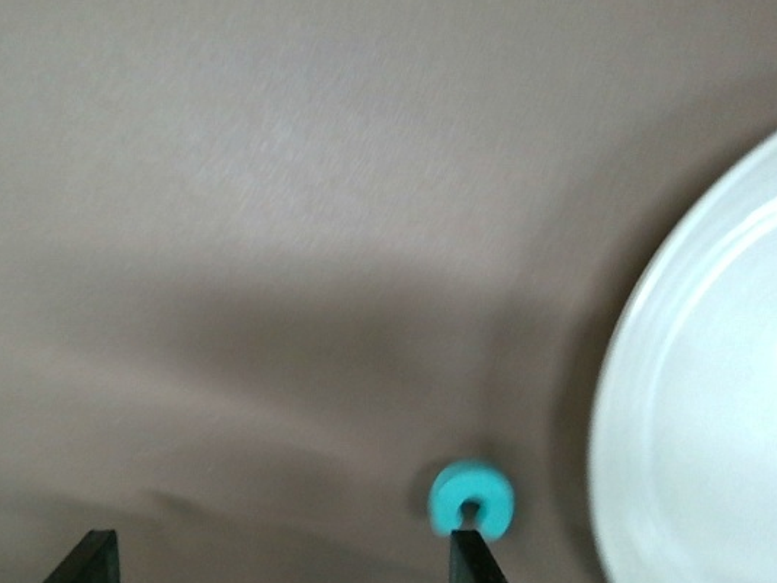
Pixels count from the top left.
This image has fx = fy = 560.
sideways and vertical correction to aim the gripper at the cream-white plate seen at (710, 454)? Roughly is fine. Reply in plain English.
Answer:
The offset is 13 centimetres right and 2 centimetres up.
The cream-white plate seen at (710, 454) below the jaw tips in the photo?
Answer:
No.
